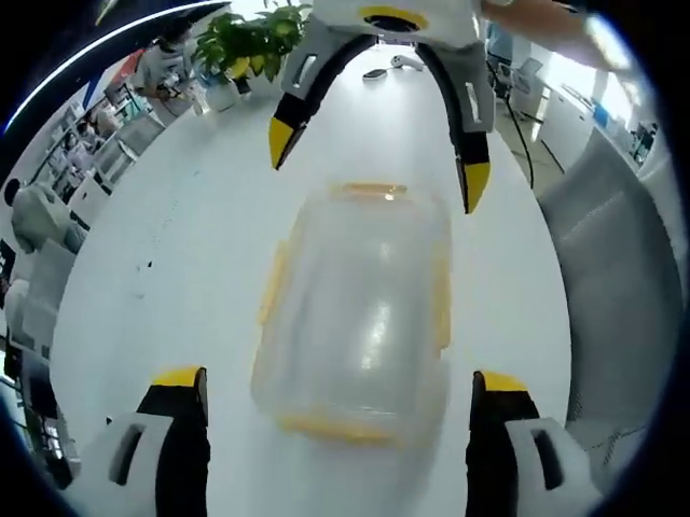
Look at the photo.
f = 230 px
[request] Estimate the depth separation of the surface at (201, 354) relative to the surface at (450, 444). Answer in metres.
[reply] ~0.06 metres
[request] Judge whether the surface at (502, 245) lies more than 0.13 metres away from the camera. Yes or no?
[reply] yes
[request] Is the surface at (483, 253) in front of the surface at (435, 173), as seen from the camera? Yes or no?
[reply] yes
